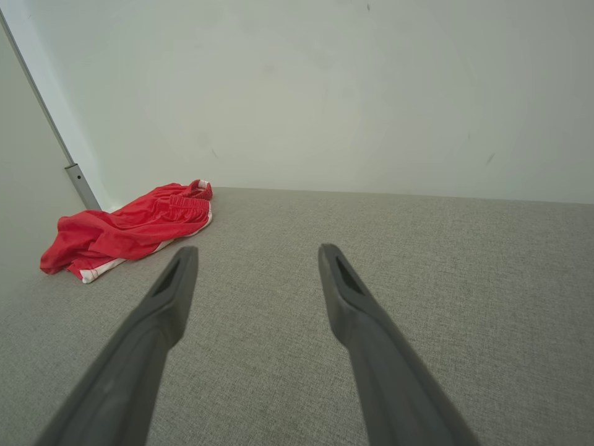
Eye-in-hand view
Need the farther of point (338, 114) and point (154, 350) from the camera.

point (338, 114)

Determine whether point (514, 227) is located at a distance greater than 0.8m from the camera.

no

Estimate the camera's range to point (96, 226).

approximately 0.353m

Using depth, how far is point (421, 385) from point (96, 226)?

approximately 0.399m

